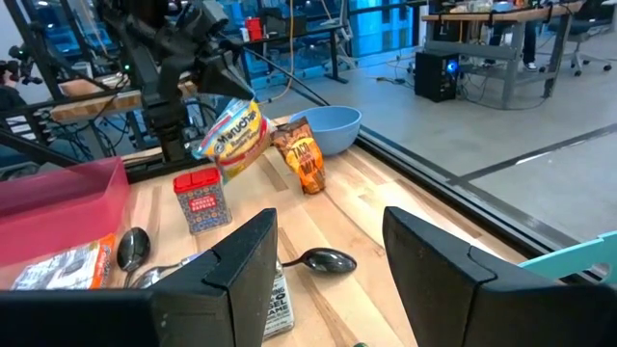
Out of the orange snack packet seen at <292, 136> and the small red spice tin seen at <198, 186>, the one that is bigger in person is the orange snack packet.
